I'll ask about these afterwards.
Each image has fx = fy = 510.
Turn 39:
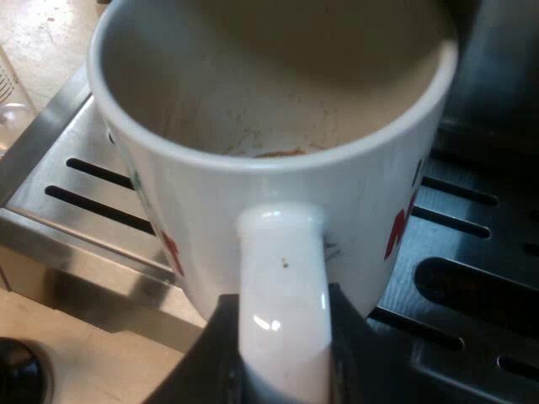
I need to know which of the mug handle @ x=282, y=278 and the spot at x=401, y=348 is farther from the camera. spot at x=401, y=348
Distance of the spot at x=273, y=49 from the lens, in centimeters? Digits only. 15.9
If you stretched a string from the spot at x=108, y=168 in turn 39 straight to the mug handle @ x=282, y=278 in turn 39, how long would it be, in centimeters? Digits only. 15.6
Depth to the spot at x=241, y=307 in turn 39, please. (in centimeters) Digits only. 9.0
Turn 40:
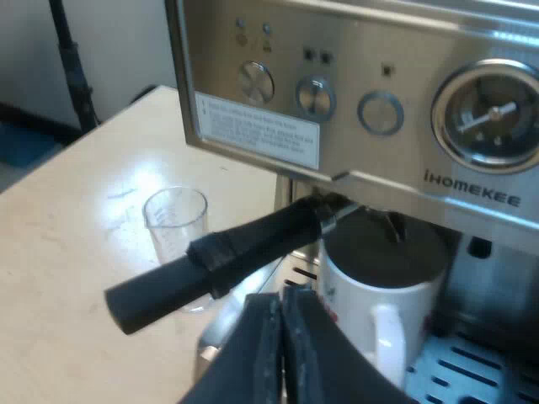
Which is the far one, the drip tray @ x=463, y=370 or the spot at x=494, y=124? drip tray @ x=463, y=370
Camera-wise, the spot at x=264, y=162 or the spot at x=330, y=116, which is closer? spot at x=330, y=116
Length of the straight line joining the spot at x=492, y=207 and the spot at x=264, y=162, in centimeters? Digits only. 11.0
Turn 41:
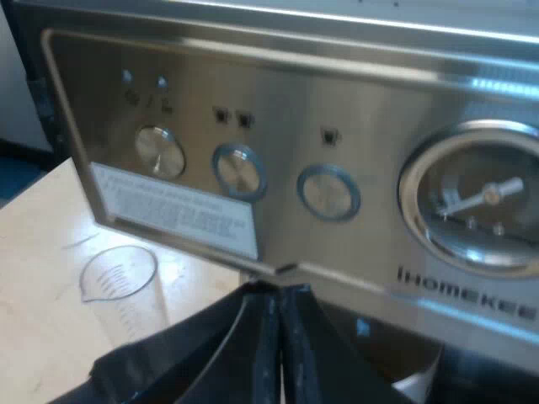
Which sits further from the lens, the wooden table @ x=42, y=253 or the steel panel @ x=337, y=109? wooden table
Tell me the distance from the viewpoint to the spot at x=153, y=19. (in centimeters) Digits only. 14.4
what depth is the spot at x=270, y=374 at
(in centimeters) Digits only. 8.9
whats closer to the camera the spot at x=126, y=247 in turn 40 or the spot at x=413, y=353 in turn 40 spot at x=413, y=353 in turn 40
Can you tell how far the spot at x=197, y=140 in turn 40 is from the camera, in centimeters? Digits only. 28.1
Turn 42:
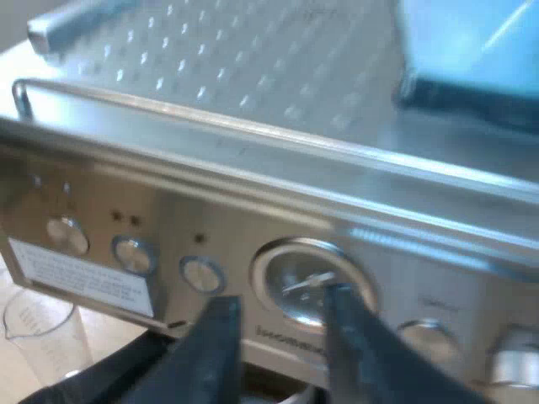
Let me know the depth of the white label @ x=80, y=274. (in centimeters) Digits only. 22.7
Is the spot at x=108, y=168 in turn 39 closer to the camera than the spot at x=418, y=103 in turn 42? no
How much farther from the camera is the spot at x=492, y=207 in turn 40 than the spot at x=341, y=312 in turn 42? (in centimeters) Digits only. 9.5
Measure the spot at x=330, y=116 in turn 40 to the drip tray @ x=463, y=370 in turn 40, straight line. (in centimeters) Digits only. 23.8
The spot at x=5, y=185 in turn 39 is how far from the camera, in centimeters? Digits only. 22.3
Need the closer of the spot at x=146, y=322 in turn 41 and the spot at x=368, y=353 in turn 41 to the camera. spot at x=368, y=353 in turn 41
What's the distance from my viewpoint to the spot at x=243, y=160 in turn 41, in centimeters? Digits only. 15.9
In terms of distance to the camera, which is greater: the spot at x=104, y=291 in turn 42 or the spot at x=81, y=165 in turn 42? spot at x=104, y=291 in turn 42
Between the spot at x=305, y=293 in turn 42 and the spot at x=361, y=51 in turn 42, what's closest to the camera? spot at x=305, y=293 in turn 42
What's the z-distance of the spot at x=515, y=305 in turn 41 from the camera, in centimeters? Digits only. 14.6
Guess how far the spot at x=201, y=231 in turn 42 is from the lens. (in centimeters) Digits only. 18.4
